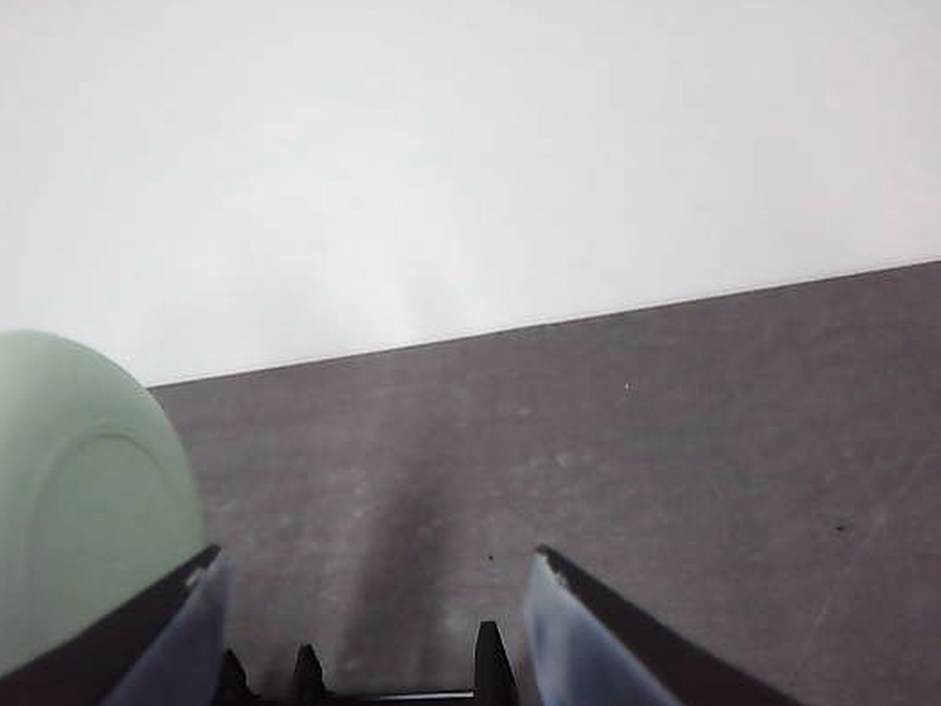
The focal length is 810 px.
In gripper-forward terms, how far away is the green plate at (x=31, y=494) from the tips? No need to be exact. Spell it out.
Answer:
one hundred fifty millimetres
